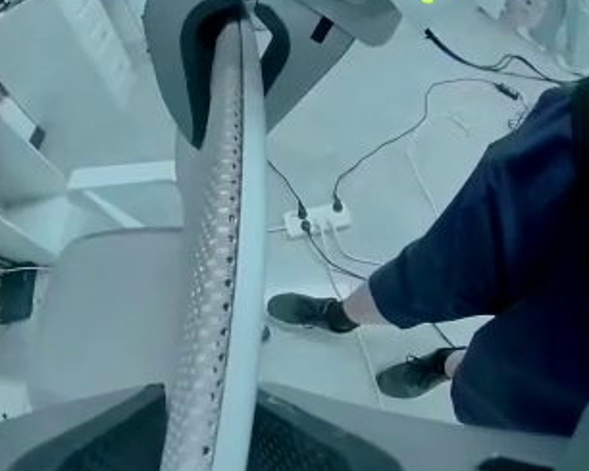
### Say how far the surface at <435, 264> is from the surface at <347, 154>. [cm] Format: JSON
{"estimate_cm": 83.8}

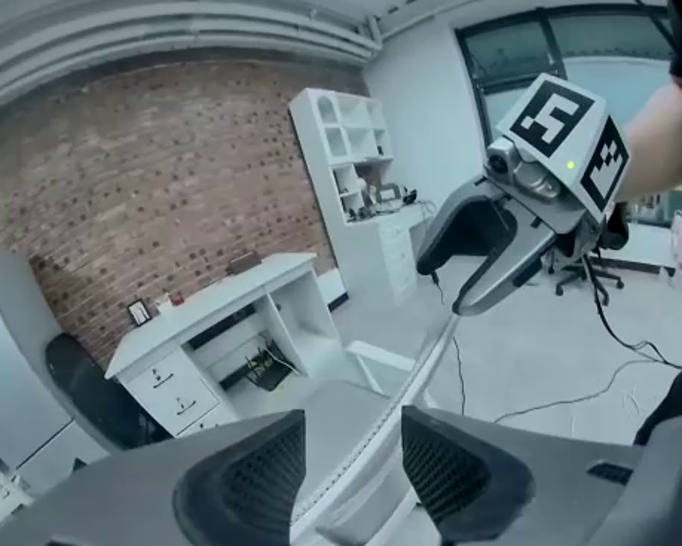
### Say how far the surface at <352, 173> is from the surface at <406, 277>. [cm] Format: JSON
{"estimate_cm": 100.3}

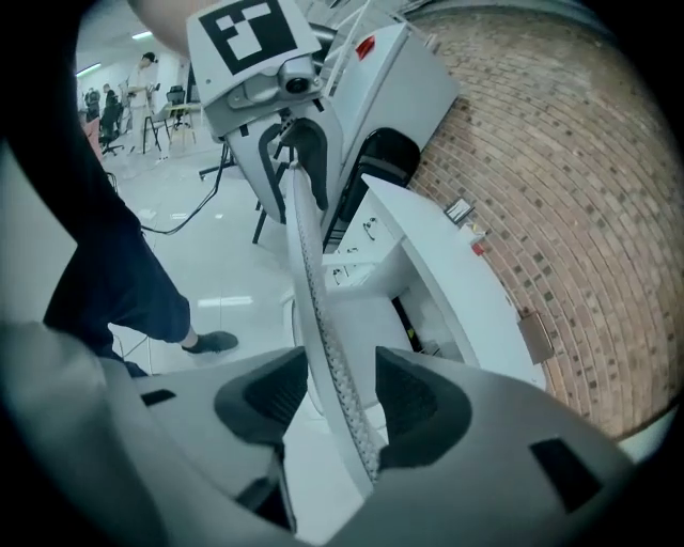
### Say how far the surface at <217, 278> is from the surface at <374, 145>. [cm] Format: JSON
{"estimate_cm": 118.4}

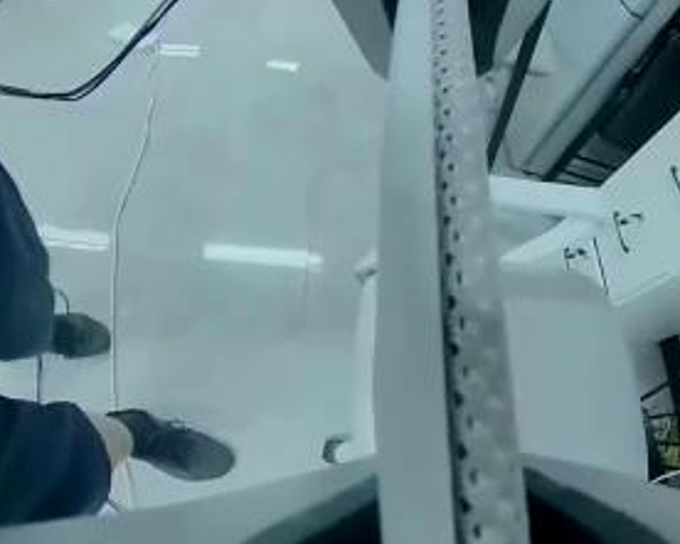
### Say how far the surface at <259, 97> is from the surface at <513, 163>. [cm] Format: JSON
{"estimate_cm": 87.3}

